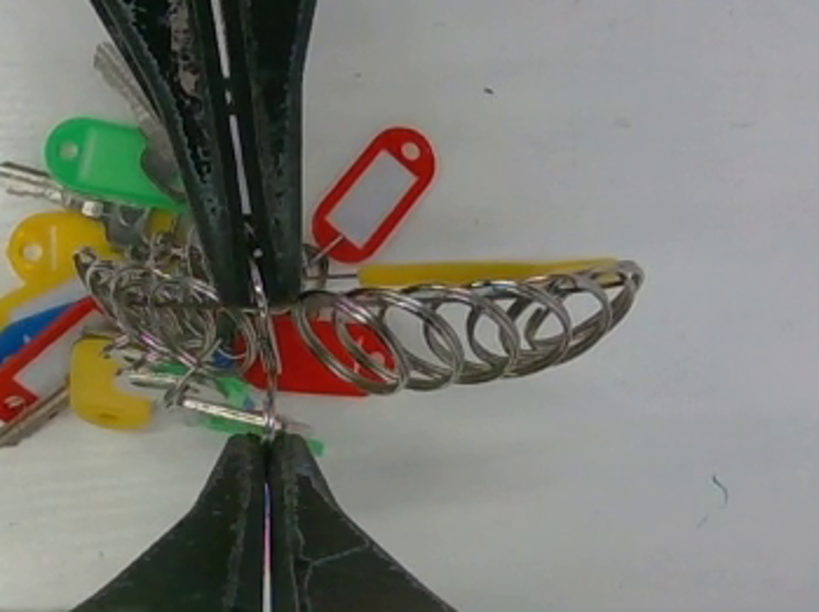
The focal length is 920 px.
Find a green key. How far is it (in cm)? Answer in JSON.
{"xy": [90, 155], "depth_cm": 25.2}
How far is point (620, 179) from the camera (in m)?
0.30
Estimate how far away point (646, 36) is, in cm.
30.2
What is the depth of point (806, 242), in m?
0.31
